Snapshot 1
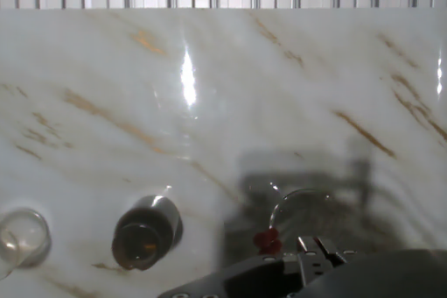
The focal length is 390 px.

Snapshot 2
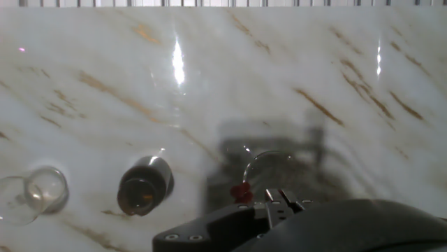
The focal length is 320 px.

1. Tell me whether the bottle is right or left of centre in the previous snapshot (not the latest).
Left
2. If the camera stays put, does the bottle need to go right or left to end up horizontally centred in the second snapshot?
Right
